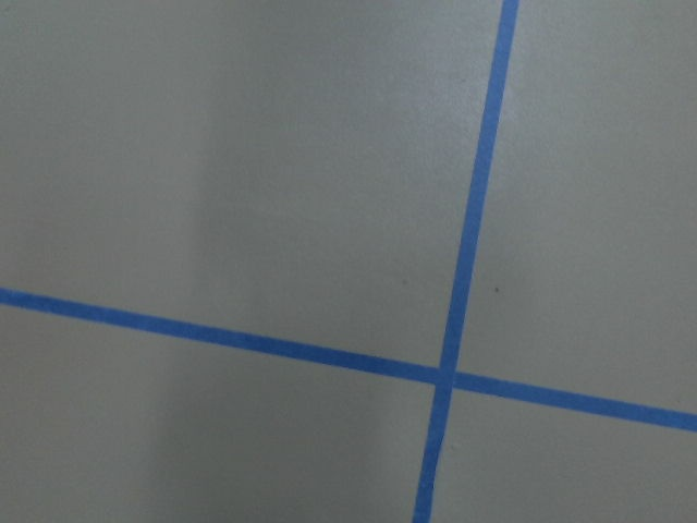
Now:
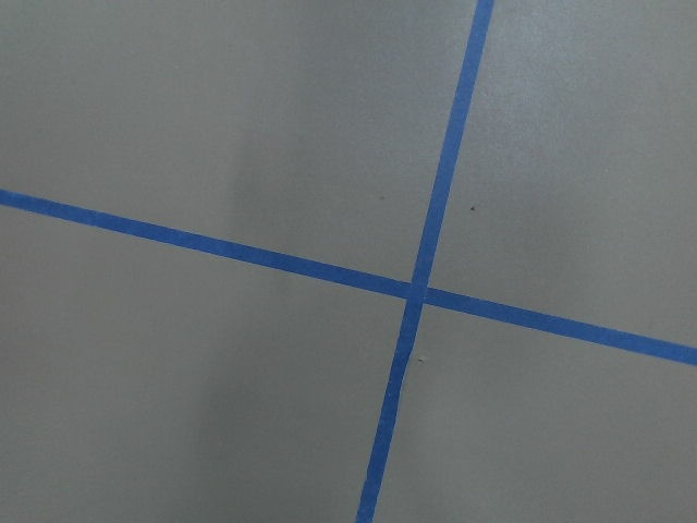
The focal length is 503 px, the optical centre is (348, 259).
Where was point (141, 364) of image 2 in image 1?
[158, 468]
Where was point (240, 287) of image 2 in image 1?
[261, 380]
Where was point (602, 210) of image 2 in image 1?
[625, 286]
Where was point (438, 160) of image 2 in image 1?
[459, 241]
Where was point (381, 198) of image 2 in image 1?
[404, 282]
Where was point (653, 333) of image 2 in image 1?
[683, 408]
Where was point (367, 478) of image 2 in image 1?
out of view
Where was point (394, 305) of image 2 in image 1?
[423, 392]
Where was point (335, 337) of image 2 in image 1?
[364, 428]
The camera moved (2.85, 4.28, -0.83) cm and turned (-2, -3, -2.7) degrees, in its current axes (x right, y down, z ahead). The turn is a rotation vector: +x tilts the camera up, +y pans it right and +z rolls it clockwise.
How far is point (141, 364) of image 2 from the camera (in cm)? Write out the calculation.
In image 1: (158, 468)
Lens distortion: small
Without the rotation = (158, 468) rotated by (2, 3, 2.7) degrees = (181, 436)
Disparity in y = 436 − 364 = 72 px
Pixels from centre = 436 − 259 = 177 px
Depth = (focal length × move down − pixels from centre × move ahead) / disparity = (503 × 4.28 − 177 × (-0.83)) / 72 = (2152.84 − (-146.91)) / 72 = 2299.75 / 72 = 31.9 cm
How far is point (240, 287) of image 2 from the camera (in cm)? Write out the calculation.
In image 1: (261, 380)
Lens distortion: small
Without the rotation = (261, 380) rotated by (2, 3, 2.7) degrees = (283, 357)
Disparity in y = 357 − 287 = 70 px
Pixels from centre = 357 − 259 = 98 px
Depth = (focal length × move down − pixels from centre × move ahead) / disparity = (503 × 4.28 − 98 × (-0.83)) / 70 = (2152.84 − (-81.34)) / 70 = 2234.18 / 70 = 31.9 cm
